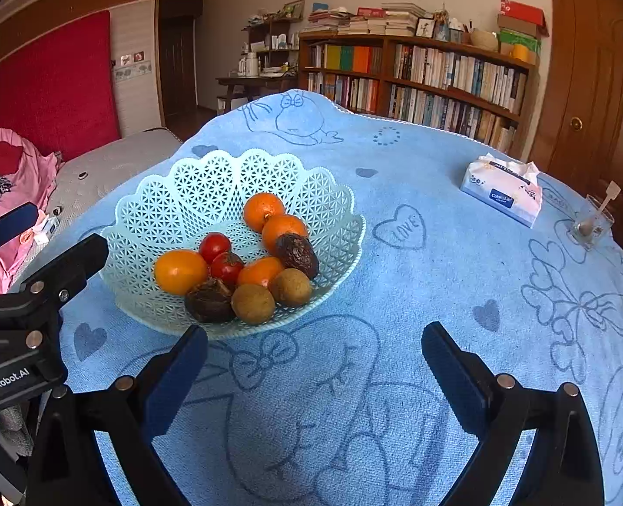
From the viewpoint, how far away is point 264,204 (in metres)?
0.242

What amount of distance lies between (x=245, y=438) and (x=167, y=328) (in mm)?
78

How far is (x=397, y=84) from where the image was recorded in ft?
4.182

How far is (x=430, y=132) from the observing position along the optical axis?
478mm

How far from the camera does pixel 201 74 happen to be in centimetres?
397.8

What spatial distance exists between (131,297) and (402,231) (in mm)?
260

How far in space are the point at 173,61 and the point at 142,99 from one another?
2.332 meters

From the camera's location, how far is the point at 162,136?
1764 millimetres

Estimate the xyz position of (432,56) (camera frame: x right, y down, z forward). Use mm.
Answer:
(636, -1033, 1015)

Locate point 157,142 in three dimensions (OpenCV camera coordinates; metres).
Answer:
(-1.151, -0.814, 1.626)

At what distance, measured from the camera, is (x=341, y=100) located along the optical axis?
1.666 metres

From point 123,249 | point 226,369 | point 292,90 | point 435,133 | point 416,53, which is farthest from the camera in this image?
point 416,53

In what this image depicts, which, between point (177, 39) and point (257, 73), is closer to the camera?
point (257, 73)

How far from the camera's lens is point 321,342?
182 millimetres

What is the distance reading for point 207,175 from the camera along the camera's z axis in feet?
0.882

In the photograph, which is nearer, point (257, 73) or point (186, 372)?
point (186, 372)

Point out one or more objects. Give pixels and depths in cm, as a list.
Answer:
- fruit basket (213, 180): 27.3 cm
- blue-clothed table (404, 276): 23.1 cm

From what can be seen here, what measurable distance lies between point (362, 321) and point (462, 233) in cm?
18.0
